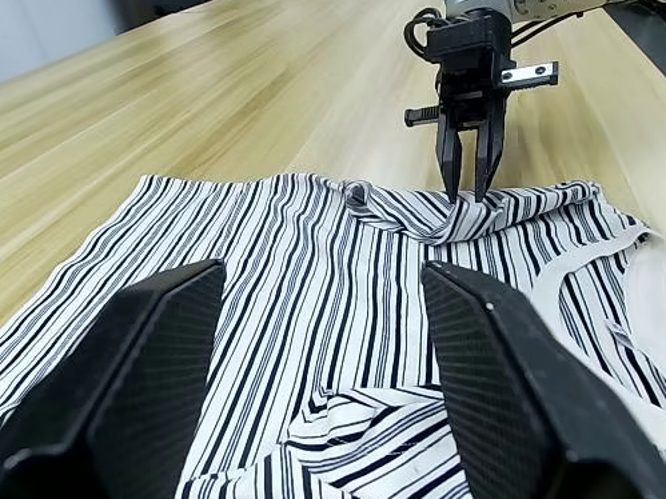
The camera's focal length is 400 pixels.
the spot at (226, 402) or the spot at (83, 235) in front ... spot at (226, 402)
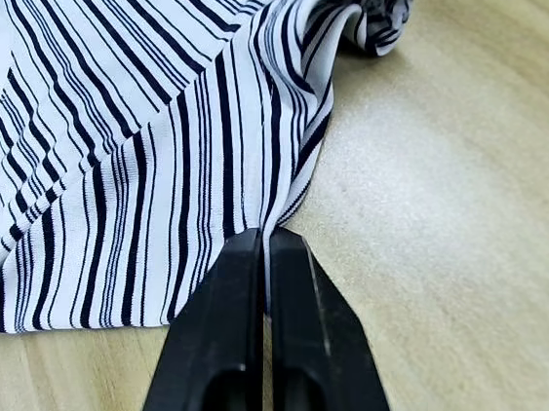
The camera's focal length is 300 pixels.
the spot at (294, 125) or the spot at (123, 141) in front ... spot at (294, 125)
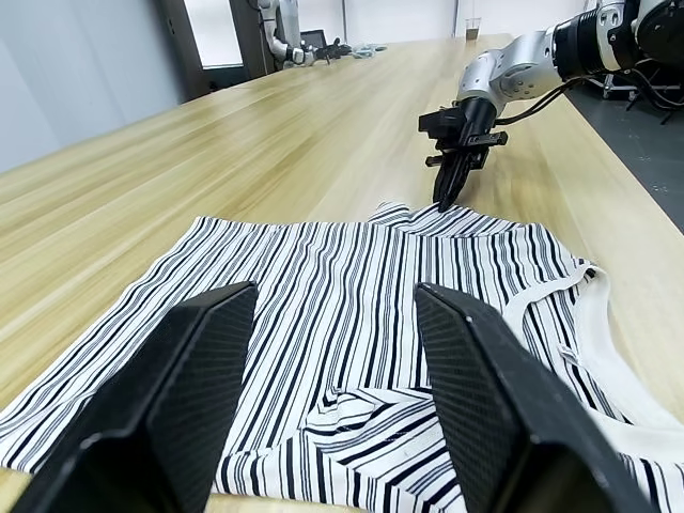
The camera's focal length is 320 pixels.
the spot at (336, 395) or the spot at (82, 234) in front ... spot at (336, 395)
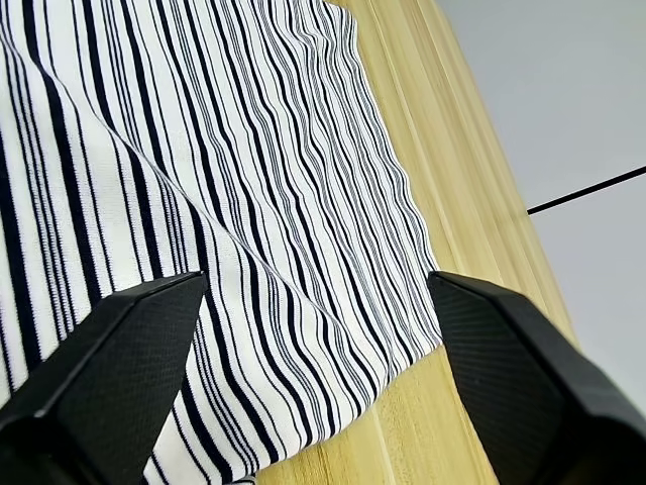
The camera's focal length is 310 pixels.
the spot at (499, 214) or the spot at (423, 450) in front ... spot at (423, 450)
